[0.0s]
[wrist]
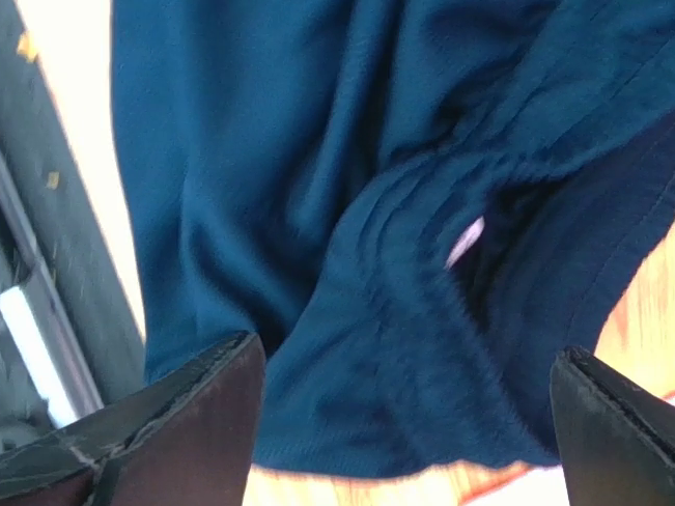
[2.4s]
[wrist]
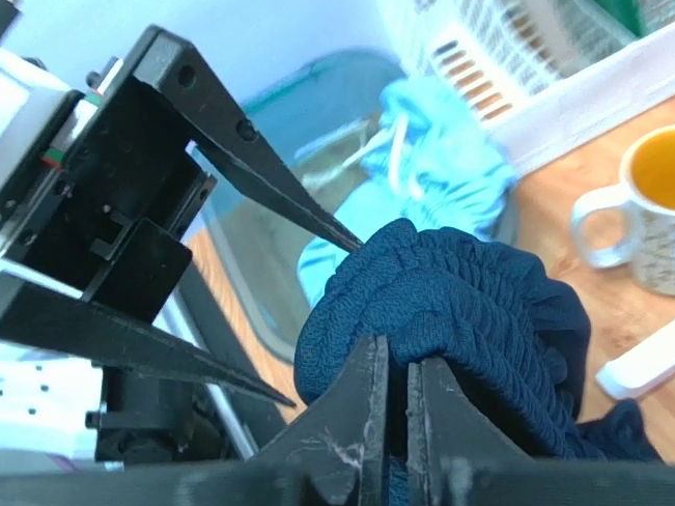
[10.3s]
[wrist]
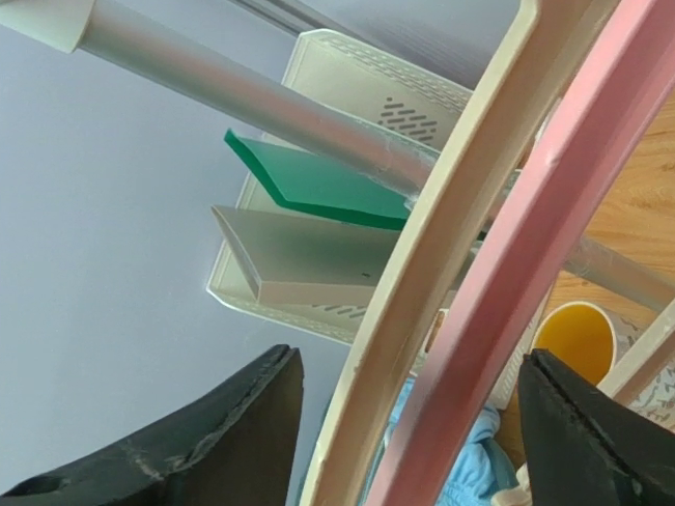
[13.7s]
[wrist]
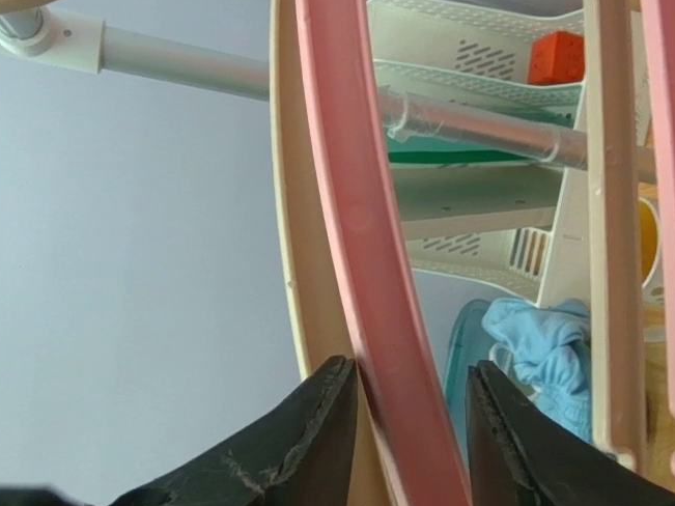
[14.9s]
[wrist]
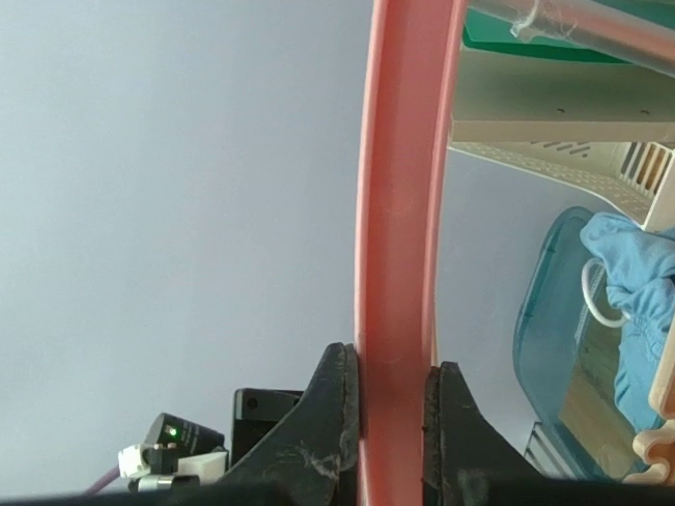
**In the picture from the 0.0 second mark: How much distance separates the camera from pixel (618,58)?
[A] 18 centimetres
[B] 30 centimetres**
[A] 18 centimetres

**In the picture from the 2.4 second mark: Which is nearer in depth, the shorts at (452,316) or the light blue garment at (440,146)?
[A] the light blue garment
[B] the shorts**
[B] the shorts

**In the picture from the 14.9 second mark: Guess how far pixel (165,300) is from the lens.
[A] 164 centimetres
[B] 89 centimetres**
[B] 89 centimetres

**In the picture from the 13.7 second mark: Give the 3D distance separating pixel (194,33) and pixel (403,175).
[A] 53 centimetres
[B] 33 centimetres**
[B] 33 centimetres

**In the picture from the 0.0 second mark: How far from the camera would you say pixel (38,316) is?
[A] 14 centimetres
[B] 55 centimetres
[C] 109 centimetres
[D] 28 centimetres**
[D] 28 centimetres

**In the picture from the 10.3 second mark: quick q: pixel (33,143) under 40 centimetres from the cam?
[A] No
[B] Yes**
[A] No

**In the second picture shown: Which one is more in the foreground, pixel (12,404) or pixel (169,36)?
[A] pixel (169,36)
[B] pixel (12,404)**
[A] pixel (169,36)

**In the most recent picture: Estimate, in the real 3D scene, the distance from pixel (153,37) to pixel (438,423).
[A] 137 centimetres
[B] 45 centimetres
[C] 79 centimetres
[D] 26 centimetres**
[C] 79 centimetres

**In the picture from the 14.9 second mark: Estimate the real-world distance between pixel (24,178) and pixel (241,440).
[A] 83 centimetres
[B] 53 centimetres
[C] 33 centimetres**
[B] 53 centimetres

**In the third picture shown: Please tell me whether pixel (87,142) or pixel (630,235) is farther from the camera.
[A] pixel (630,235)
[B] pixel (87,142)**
[B] pixel (87,142)

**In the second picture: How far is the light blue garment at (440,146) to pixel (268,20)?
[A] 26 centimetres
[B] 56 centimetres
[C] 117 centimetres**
[A] 26 centimetres

